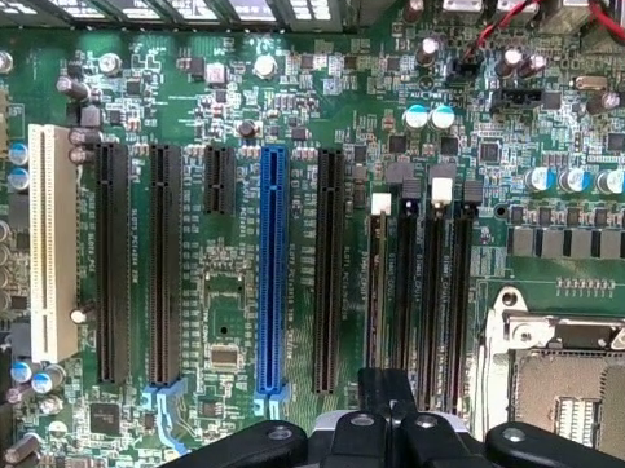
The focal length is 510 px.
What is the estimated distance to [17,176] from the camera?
0.633 ft

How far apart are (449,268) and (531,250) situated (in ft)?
0.10

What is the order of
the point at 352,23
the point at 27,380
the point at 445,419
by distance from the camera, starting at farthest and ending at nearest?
1. the point at 27,380
2. the point at 352,23
3. the point at 445,419

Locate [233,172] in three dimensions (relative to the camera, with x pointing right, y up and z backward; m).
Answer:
(-0.029, 0.023, -0.191)

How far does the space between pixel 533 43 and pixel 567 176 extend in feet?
0.16

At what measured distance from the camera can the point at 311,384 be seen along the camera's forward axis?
19.6 cm

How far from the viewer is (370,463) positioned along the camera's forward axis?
0.296 ft

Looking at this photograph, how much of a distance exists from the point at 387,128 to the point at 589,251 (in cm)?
8.5

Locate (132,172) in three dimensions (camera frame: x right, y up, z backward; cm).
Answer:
(-6.8, 2.3, -19.7)

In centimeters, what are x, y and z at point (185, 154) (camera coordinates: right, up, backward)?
(-4.7, 3.0, -19.5)

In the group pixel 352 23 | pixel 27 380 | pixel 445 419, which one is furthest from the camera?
pixel 27 380

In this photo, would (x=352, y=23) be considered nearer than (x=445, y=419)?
No

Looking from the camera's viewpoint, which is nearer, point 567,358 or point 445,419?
point 445,419

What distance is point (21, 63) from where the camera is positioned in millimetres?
198

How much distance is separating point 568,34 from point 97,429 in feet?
0.77

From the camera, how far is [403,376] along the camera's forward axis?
149 mm

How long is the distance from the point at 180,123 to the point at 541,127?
134mm

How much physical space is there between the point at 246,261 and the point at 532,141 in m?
0.12

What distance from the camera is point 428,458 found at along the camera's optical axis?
3.71 inches

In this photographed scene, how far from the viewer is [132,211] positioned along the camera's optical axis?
19.8 cm

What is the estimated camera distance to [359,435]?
0.10 m

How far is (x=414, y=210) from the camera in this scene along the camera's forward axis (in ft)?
0.57
